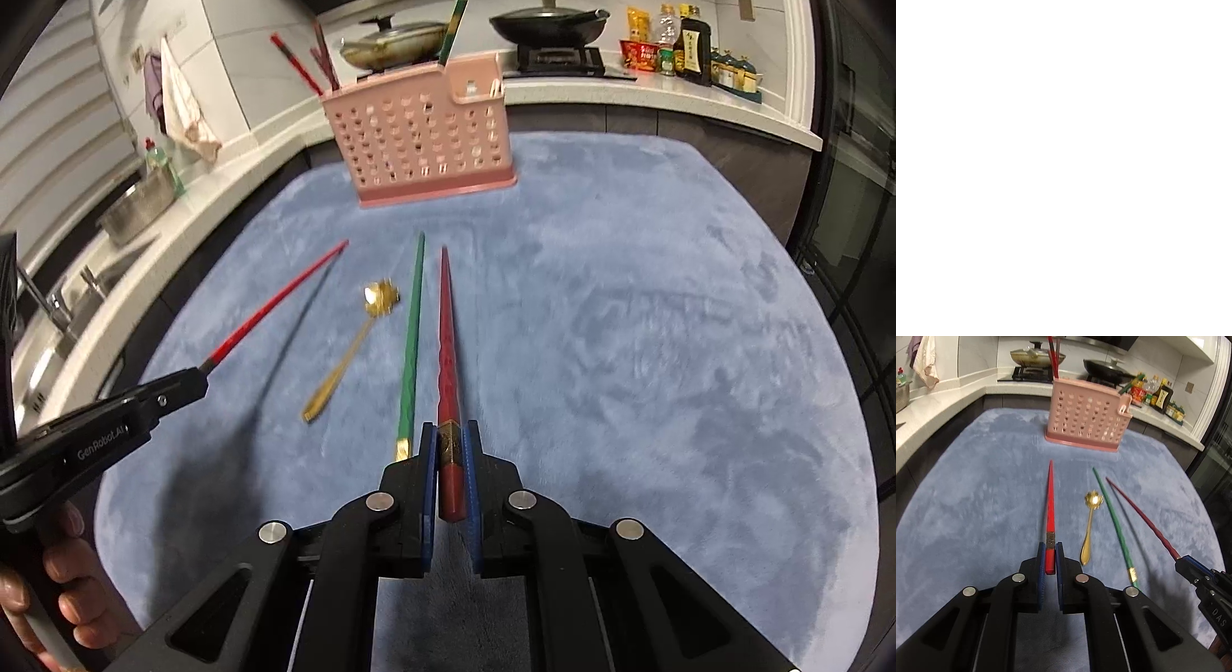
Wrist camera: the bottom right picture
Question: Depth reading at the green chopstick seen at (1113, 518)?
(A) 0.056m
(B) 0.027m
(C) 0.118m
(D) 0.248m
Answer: D

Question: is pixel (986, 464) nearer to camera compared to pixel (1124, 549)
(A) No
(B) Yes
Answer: A

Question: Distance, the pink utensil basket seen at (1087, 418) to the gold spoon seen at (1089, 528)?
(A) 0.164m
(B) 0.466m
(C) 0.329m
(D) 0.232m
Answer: D

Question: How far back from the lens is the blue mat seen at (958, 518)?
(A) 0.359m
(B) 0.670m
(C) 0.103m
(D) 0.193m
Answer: D

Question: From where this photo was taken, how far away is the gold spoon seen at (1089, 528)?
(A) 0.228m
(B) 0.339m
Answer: A

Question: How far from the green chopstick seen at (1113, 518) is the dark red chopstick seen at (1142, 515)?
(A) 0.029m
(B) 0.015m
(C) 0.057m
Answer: C

